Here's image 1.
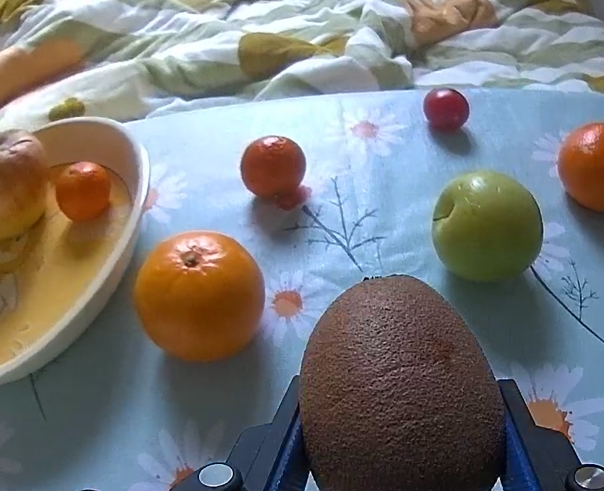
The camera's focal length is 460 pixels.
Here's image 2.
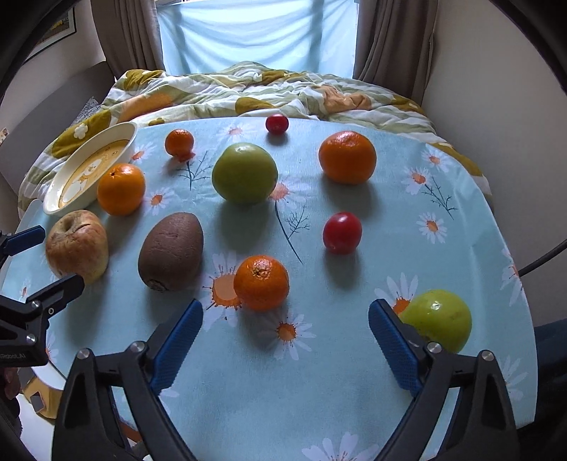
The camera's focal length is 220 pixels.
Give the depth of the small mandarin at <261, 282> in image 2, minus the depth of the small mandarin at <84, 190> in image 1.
-12.6 cm
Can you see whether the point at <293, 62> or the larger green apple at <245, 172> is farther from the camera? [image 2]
the point at <293, 62>
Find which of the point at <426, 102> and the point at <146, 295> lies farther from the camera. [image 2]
the point at <426, 102>
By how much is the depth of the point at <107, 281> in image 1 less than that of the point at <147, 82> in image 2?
45.2 cm
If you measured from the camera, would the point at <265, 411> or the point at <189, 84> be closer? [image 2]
the point at <265, 411>
